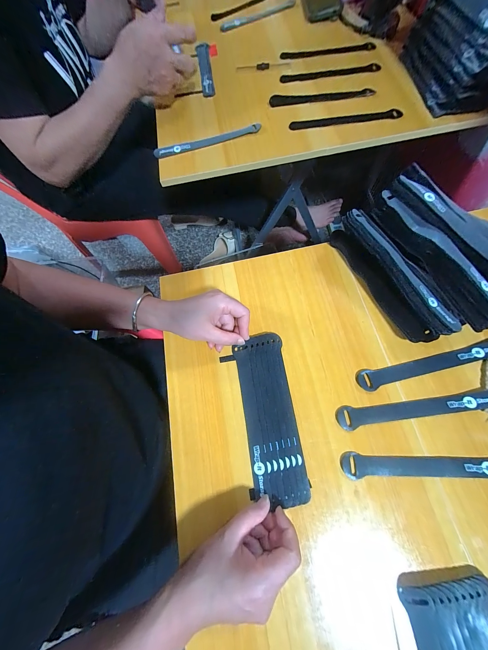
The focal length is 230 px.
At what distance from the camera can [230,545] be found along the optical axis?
0.714ft

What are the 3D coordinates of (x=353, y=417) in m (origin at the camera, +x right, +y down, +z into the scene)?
(0.138, 0.116, 0.290)

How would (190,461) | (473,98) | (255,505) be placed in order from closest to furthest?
(255,505) < (190,461) < (473,98)

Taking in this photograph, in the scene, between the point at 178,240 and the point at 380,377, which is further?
the point at 178,240

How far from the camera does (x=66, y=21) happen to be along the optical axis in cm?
53.0

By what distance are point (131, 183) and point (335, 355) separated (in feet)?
2.156

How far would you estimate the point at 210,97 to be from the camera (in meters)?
0.492

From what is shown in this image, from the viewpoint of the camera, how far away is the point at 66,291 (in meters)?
0.290

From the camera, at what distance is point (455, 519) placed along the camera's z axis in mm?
257

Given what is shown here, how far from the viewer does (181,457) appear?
28.6cm

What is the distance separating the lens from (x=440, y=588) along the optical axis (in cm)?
22.7

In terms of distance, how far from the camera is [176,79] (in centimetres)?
43.5

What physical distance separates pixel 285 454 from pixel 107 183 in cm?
73.2

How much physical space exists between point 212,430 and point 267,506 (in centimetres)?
10.1

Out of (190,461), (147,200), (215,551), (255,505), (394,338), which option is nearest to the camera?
(215,551)

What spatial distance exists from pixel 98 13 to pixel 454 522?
1293 mm

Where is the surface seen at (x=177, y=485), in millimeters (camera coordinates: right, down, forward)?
(-79, 190, 272)

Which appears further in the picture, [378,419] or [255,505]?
[378,419]

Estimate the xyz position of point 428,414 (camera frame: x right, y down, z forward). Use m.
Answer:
(0.234, 0.113, 0.291)

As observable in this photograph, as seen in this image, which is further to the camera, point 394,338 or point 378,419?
point 394,338

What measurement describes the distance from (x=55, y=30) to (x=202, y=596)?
1.003 meters

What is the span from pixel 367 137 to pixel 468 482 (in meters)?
0.570

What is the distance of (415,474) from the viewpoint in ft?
0.881
